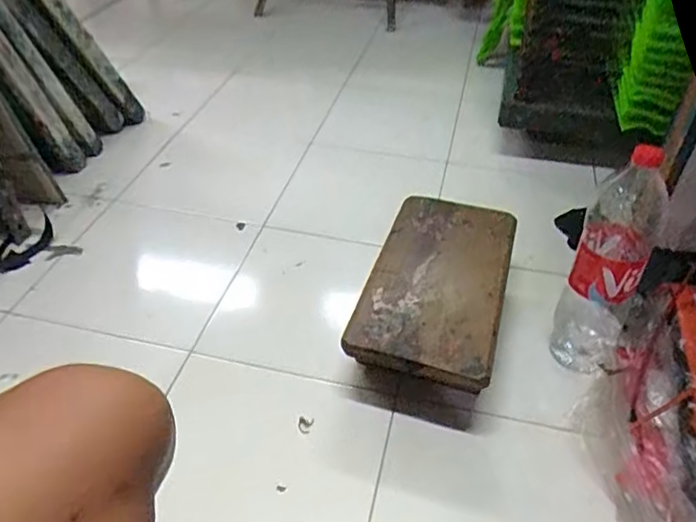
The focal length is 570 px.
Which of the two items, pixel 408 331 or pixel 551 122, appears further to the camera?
pixel 551 122

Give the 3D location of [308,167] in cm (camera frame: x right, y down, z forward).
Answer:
(-9.5, -22.4, 137.1)

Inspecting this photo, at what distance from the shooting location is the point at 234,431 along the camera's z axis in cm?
72.2

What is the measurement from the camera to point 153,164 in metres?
1.184

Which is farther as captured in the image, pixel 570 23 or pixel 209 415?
pixel 570 23

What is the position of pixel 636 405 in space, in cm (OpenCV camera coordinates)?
(35.0, 17.5, 69.7)

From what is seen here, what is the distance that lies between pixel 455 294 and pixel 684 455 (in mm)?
312

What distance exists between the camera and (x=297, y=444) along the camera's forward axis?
2.359ft

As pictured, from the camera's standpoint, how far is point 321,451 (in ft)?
2.341

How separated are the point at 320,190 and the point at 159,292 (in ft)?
1.862

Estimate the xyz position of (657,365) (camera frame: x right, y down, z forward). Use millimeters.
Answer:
(388, 131, 719)

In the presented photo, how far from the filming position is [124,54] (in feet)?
4.780

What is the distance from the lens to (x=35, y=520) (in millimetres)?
311

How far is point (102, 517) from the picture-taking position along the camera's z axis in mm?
333

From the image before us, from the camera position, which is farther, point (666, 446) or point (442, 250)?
point (442, 250)

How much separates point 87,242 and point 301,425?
0.549m

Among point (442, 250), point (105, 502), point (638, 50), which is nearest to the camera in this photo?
point (105, 502)

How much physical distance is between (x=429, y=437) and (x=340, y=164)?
33.81 inches

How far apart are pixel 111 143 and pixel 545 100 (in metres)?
0.884

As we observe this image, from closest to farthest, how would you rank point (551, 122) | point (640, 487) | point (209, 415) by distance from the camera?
point (640, 487)
point (209, 415)
point (551, 122)

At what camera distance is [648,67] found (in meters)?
0.928

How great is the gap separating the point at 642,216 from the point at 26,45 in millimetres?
966

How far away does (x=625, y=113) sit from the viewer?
38.78 inches
